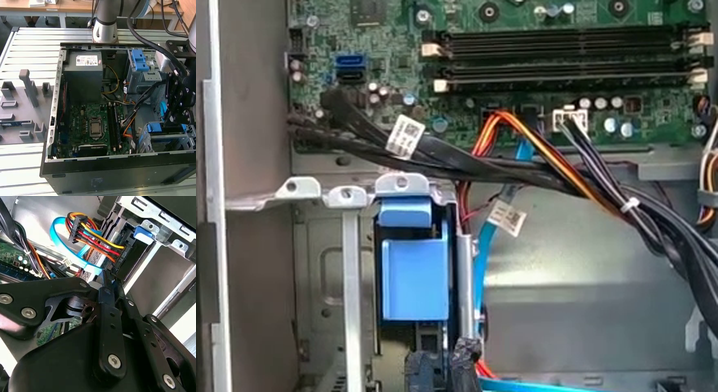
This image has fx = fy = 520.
Seen from the camera, the point at (318, 136) lies further off than the point at (392, 331) by about 0.08 m.
The image puts the point at (565, 192) at a depth of 0.26 m.
The nearer to the camera, of the blue carrier located at (415, 271) and the point at (589, 331), is the blue carrier located at (415, 271).
The point at (432, 295) appears at a camera distance of 0.17 m.
Looking at the point at (440, 94) and the point at (400, 162), what sits nearer the lens is the point at (400, 162).
